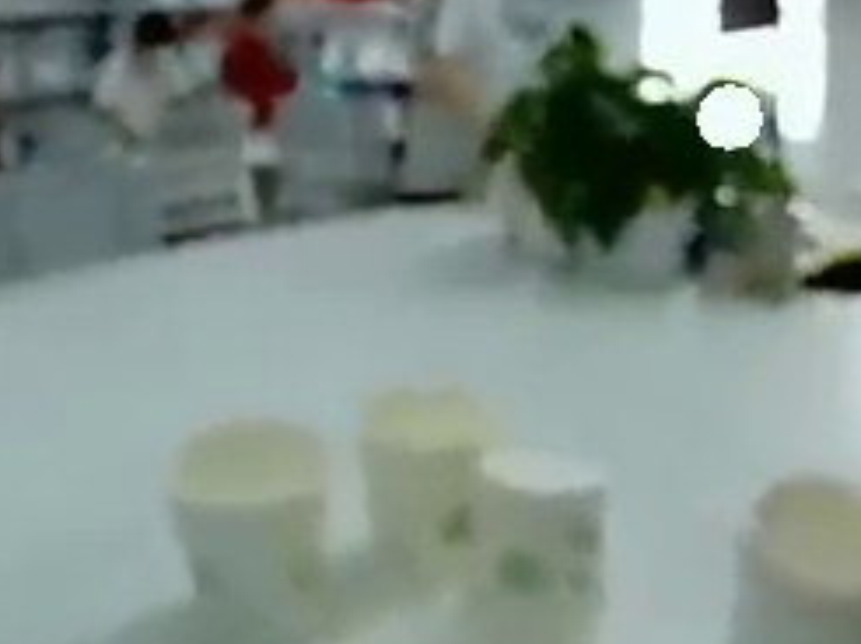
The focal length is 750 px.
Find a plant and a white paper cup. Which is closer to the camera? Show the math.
Plant: at (603, 145), depth ≈ 78.7 cm
White paper cup: at (253, 477), depth ≈ 28.6 cm
Comparison: 28.6 < 78.7
Answer: white paper cup
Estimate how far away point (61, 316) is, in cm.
80.6
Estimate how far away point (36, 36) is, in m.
4.003
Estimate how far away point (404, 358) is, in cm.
64.6
